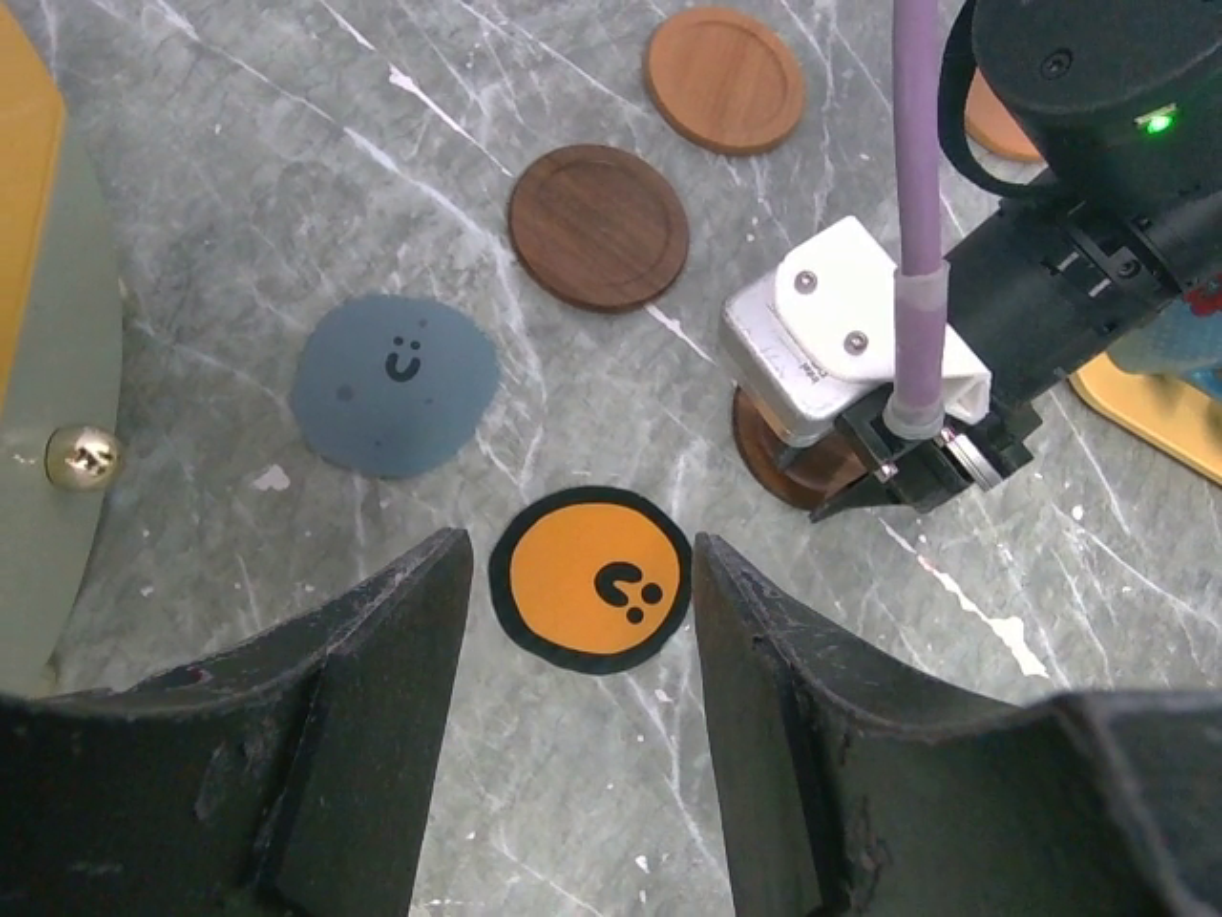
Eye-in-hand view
**Question:** Starting from the centre of the picture, which direction leads away from the dark brown coaster at (829, 467), left or right?
**Answer:** left

**Question:** After a quarter turn to the left, which edge would the slate blue coaster at (396, 373) be closer to, the bottom or top?
**Answer:** bottom

**Question:** To push the slate blue coaster at (396, 373) off the farther of the photo's left and right edges, which side of it do I poke, left or right?
**Answer:** left

